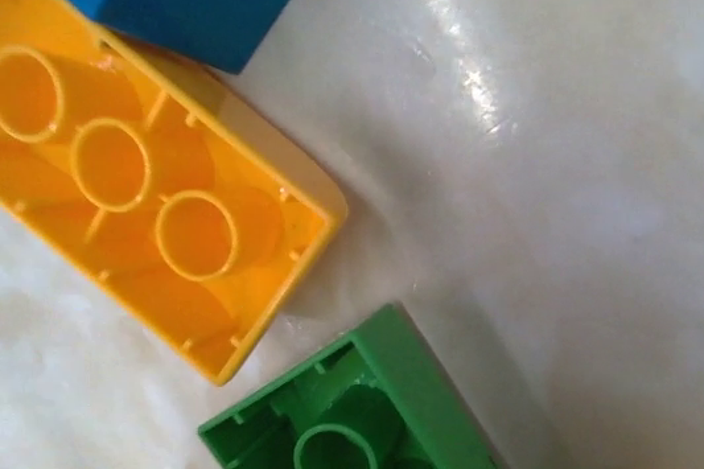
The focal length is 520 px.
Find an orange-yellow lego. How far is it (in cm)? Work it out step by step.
Location: (168, 251)
Edges: (60, 250), (207, 74)
Size in the image = sqrt((207 - 60)**2 + (250 - 74)**2) = 229 px
Actual size ~ 3.5 cm
Distance = focal length * actual size / size in the image = 520 * 3.5 / 229 = 7.9 cm
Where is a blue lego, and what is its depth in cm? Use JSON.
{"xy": [213, 27], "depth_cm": 7.5}
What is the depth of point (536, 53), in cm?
7.8
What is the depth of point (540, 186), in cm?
8.3
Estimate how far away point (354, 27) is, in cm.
8.2
